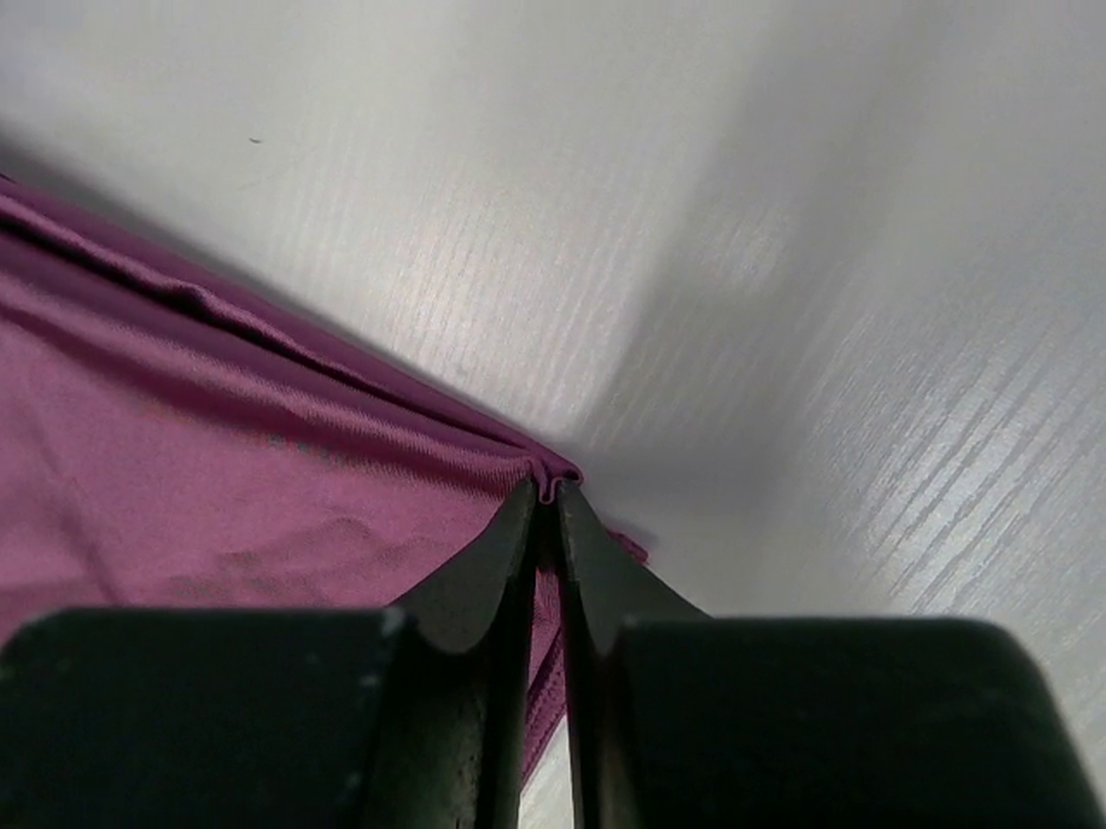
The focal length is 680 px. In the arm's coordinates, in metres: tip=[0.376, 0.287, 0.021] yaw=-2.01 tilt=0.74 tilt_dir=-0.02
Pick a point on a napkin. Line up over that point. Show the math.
Napkin: pixel (208, 486)
Going straight down, the gripper lands at: (542, 495)
Error right in the picture ~ -0.097 m
Error up in the picture ~ -0.009 m
Picture right, in the arm's axes = (cos(yaw), sin(yaw)) = (cos(-2.01), sin(-2.01)) = (-0.425, -0.905)
Picture up, in the arm's axes = (-sin(yaw), cos(yaw)) = (0.905, -0.425)
Move = error right * picture right + error up * picture up = -0.097 * (-0.425, -0.905) + (-0.009) * (0.905, -0.425) = (0.033, 0.092) m
New position = tip + move = (0.376, 0.287) + (0.033, 0.092) = (0.409, 0.379) m
Length of the move = sqrt(0.033**2 + 0.092**2) = 0.098 m
Lined up before moving (within 0.02 m)? 0.098 >= 0.02, so no
